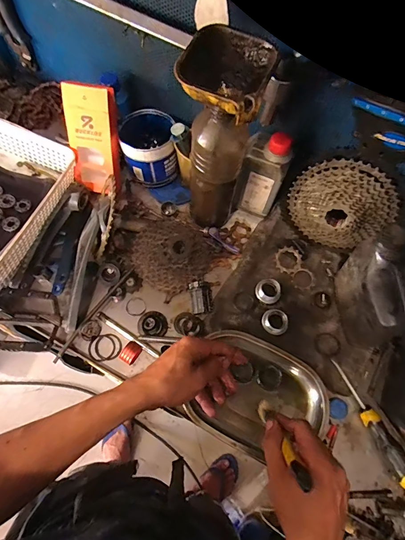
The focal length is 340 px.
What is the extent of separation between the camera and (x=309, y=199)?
0.549 meters

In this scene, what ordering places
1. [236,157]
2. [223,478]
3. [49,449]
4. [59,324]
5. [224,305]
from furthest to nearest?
[223,478]
[224,305]
[59,324]
[236,157]
[49,449]

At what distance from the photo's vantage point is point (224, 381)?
0.465 meters

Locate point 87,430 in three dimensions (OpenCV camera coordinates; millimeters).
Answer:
(-125, 175, 368)

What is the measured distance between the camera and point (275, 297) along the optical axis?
579 millimetres

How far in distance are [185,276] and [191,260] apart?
0.029m

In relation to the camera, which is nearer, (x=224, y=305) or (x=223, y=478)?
(x=224, y=305)

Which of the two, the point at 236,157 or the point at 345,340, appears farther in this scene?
the point at 345,340

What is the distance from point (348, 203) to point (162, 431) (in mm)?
1097

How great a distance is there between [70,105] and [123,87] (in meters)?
0.091

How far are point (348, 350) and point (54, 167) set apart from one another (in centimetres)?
61.8

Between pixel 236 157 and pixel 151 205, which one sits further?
pixel 151 205

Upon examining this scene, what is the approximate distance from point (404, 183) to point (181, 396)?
0.427 m

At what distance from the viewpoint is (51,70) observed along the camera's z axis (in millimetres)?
656

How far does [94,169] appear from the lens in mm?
624

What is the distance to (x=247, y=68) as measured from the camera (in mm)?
373

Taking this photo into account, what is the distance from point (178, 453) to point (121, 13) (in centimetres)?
127.1

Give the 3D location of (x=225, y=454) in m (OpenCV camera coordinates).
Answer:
(0.085, 0.672, 1.228)

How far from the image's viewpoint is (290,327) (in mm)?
590

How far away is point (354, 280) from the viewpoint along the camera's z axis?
49.4 cm

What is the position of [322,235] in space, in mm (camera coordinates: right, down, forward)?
(208, -59, 584)

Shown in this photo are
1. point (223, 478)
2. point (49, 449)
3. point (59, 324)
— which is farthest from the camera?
point (223, 478)

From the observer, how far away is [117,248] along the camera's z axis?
0.604 metres
